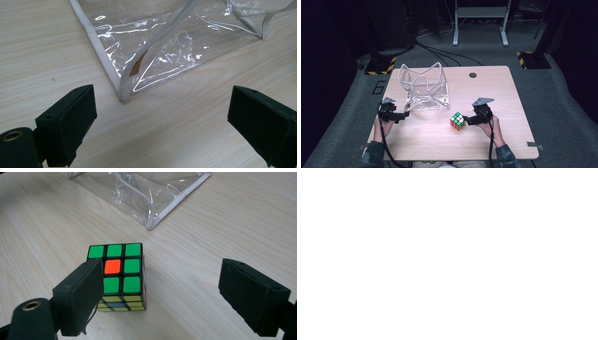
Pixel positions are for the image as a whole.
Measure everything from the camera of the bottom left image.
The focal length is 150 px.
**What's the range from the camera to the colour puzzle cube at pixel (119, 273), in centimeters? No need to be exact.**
Close to 14 centimeters.

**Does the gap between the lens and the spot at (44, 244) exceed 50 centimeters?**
No

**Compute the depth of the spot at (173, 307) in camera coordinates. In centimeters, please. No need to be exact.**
Its depth is about 18 centimeters.

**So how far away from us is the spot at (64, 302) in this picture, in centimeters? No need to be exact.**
6 centimeters from the camera.

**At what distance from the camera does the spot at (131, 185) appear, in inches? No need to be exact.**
The camera is 12 inches from the spot at (131, 185).

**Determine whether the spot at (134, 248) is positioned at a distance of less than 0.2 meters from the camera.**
Yes

